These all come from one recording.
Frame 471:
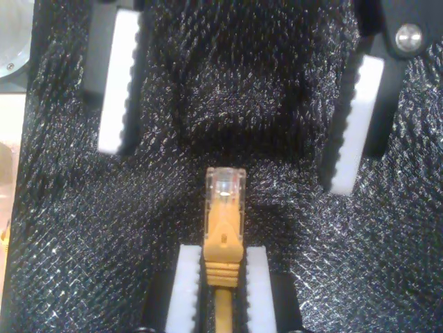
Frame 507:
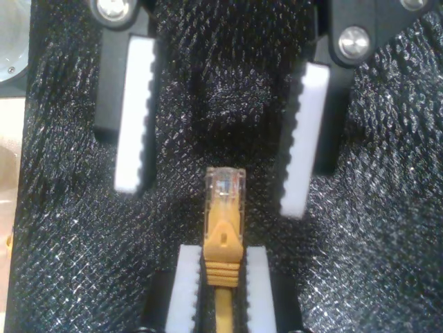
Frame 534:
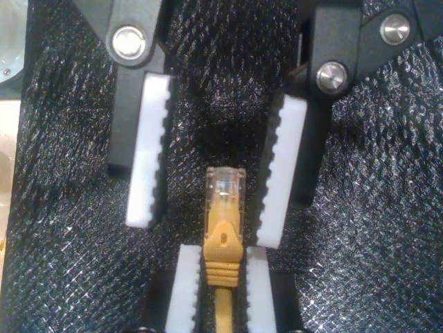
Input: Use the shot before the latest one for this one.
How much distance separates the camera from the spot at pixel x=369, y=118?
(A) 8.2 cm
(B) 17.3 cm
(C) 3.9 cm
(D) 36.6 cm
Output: (D)
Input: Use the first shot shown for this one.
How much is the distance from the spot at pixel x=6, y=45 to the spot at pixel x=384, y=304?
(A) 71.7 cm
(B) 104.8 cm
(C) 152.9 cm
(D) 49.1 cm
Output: (D)
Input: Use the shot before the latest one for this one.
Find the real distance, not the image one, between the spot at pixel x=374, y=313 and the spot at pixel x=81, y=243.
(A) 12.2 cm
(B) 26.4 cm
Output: (B)
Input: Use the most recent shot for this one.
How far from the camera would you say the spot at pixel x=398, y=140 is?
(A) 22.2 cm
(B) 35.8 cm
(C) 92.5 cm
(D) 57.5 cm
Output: (B)
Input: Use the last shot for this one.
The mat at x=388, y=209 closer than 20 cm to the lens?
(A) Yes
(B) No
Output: (B)
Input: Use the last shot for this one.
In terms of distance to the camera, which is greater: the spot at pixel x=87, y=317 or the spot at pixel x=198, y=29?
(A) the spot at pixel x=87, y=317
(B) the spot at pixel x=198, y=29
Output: (B)
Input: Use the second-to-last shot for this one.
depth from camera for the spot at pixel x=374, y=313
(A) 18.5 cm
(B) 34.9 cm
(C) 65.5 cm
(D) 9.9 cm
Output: (B)
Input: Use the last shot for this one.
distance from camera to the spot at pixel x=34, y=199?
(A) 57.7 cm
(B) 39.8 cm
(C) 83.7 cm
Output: (B)
